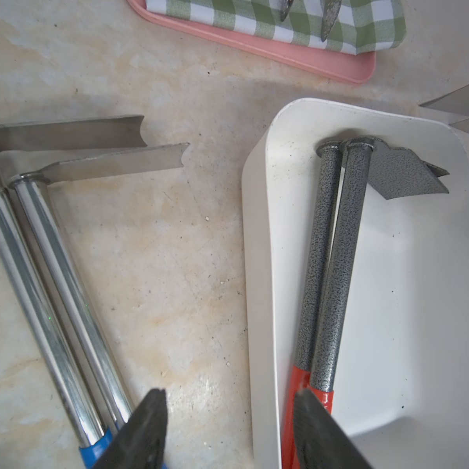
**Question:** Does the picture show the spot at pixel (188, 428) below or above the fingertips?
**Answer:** below

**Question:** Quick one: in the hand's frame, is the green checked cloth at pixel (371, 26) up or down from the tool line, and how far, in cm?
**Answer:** up by 16.6 cm

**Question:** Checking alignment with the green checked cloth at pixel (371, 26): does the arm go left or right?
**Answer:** right

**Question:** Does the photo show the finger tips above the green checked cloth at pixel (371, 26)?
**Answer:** no

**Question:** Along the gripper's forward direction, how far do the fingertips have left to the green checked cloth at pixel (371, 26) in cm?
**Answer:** 34.3 cm

